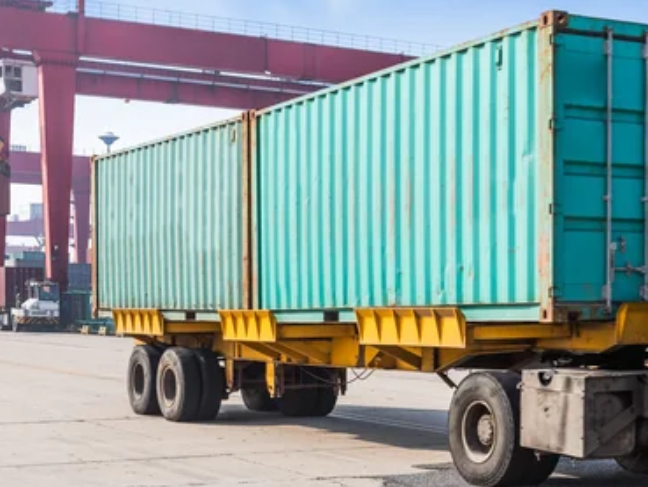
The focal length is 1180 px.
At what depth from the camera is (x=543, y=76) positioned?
934cm

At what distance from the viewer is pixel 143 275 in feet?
56.3

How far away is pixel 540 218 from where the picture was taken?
9.34 metres

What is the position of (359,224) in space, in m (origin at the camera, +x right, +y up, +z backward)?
(0.36, 0.20, -12.00)

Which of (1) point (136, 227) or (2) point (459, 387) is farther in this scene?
(1) point (136, 227)

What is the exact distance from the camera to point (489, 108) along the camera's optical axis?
1003 centimetres

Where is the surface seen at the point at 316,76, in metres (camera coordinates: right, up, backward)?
(-0.30, 7.22, -51.17)

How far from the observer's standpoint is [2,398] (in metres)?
18.7

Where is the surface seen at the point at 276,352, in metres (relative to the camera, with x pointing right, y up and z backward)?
(-0.56, -1.28, -13.95)

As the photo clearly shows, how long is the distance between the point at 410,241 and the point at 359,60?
4186 cm

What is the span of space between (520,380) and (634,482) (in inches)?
58.9

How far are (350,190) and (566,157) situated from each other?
330 cm

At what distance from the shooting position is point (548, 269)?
9215 mm

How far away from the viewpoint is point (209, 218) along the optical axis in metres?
15.1

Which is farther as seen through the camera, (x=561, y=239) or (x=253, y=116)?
(x=253, y=116)

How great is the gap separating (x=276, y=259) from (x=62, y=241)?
126ft

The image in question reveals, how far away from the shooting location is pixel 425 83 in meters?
11.0

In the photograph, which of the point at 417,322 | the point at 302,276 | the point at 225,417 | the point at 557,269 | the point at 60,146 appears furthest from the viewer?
the point at 60,146

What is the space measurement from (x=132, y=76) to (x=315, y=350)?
4060cm

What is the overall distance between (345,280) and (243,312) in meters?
2.23

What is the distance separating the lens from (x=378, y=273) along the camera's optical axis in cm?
1165

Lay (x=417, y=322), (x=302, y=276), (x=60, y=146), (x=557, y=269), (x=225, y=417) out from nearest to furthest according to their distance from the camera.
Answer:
1. (x=557, y=269)
2. (x=417, y=322)
3. (x=302, y=276)
4. (x=225, y=417)
5. (x=60, y=146)

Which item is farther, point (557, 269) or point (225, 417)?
point (225, 417)
